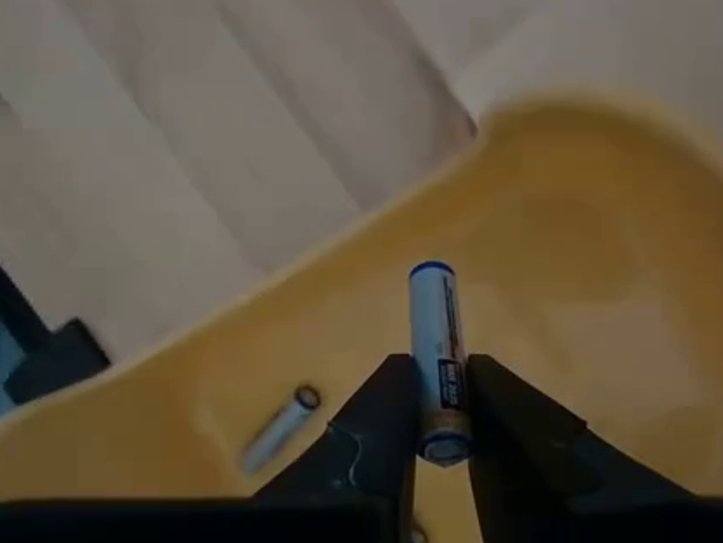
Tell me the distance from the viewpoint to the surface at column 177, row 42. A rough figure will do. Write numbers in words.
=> twenty centimetres
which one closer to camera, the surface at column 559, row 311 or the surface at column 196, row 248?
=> the surface at column 559, row 311
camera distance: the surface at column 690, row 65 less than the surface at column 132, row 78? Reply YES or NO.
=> YES
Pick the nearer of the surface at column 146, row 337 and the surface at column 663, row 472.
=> the surface at column 663, row 472
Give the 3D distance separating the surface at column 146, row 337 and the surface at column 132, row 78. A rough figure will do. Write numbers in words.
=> ten centimetres
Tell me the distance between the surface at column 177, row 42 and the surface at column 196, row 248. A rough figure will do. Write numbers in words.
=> seven centimetres
